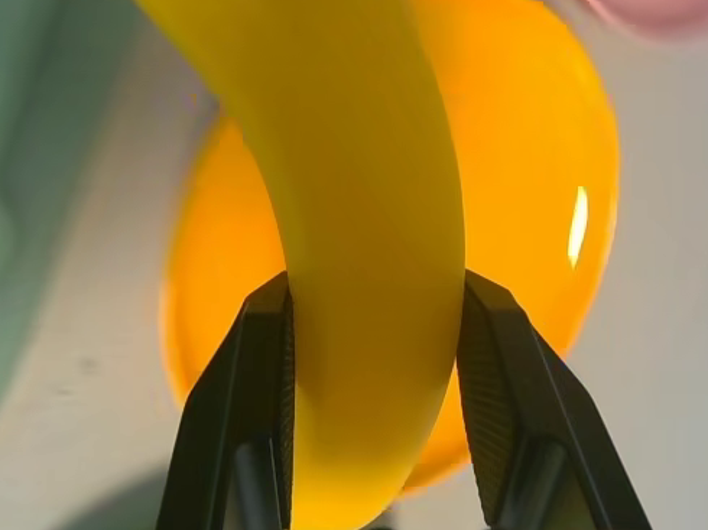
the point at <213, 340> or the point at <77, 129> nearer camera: The point at <77, 129>.
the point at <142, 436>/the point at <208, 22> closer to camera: The point at <208, 22>.
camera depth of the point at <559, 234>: 26 cm.
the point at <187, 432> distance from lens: 8 cm.
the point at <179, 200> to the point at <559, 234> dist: 17 cm.
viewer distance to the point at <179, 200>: 17 cm.
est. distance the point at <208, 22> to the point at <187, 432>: 6 cm.
